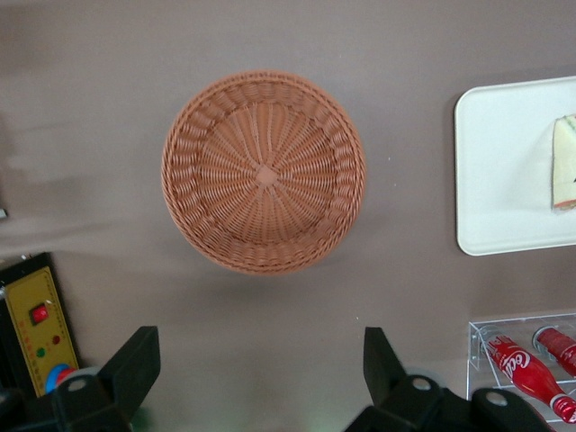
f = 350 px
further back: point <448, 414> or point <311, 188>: point <311, 188>
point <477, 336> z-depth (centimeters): 61
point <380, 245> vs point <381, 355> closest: point <381, 355>
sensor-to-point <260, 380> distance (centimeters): 63
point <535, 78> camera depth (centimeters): 53
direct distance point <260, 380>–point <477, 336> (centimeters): 39
